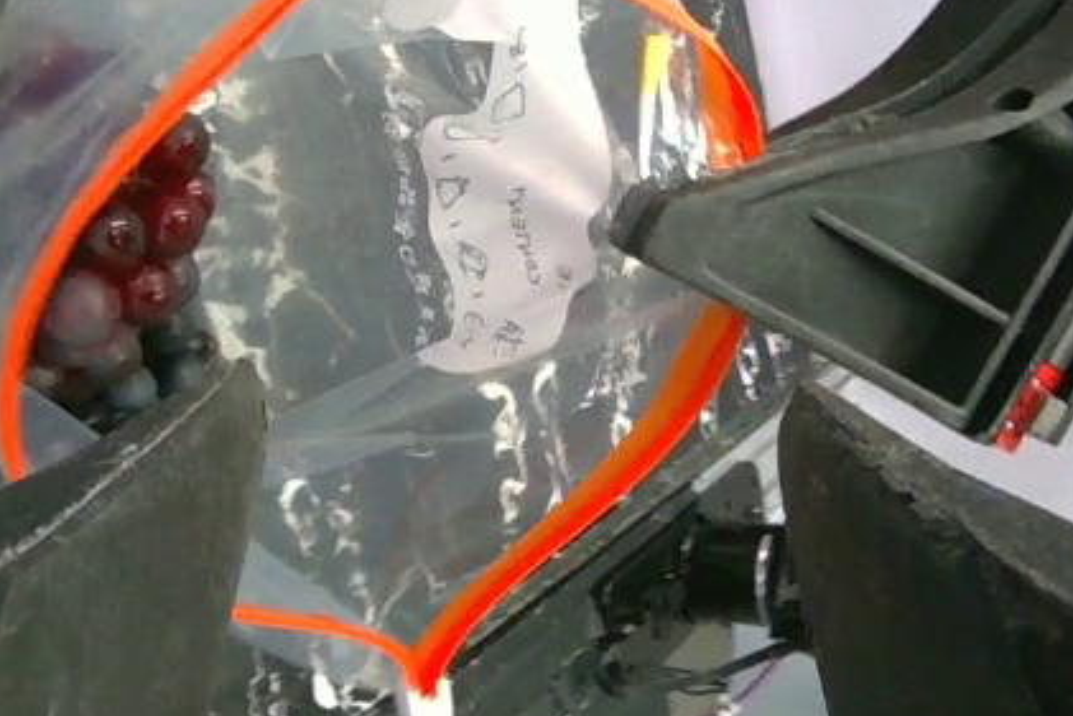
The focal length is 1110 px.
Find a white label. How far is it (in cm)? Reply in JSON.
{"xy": [513, 159], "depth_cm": 19.9}
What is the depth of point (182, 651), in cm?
11.6
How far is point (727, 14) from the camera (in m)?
0.815
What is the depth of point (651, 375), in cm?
22.5
